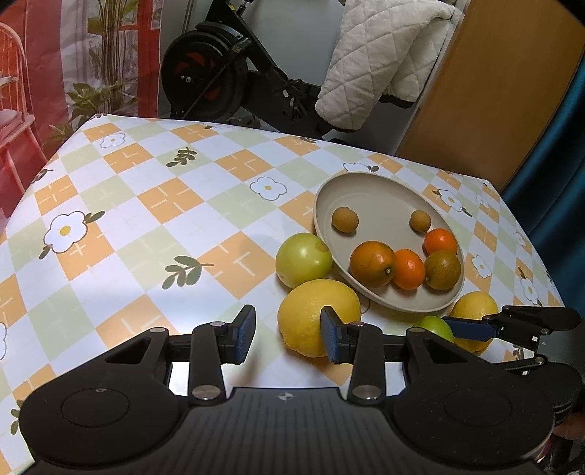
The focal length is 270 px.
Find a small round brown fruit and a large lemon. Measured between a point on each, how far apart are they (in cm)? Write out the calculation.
Small round brown fruit: at (344, 220), depth ≈ 28.1 cm
Large lemon: at (299, 310), depth ≈ 17.9 cm
Gap across the image ≈ 8.8 cm
Depth gap = 28.1 - 17.9 = 10.2 cm
Total distance = √(gap across the image² + depth gap²) = √(8.8² + 10.2²) = 13.5 cm
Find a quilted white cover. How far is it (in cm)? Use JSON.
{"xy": [388, 45], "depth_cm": 54.2}
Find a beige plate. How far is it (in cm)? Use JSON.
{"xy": [382, 203], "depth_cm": 34.3}
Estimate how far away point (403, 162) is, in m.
0.461
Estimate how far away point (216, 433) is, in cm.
4.5
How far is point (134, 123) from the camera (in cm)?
36.2
